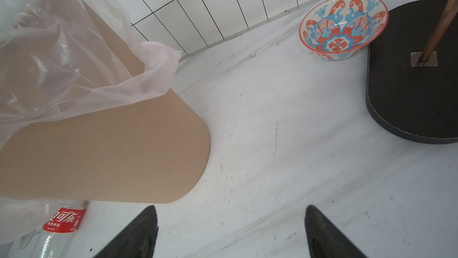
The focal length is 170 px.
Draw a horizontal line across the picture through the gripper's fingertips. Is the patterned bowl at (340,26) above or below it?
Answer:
Above
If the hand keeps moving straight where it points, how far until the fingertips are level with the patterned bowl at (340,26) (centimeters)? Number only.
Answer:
30.8
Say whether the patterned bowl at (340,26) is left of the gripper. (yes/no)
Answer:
No
